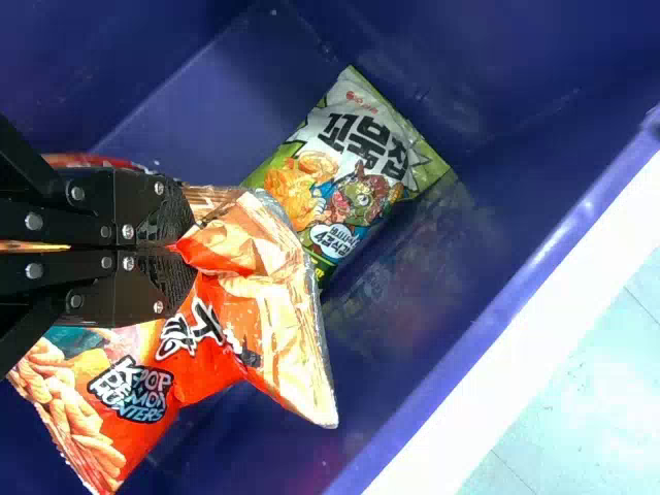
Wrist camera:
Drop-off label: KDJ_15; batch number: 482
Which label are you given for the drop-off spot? The drop-off label is KDJ_15.
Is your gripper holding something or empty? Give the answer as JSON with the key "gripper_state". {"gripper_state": "holding something"}
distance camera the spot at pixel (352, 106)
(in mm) 327
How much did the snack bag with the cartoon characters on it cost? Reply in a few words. Can't tell from the photo.
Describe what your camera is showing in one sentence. My black gripper is holding a crinkled red-orange snack bag over a blue-purple bin, where a green-and-white snack bag with cartoon characters also lies.
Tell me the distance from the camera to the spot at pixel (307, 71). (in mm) 342
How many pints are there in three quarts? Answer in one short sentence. Three quarts is six pints.
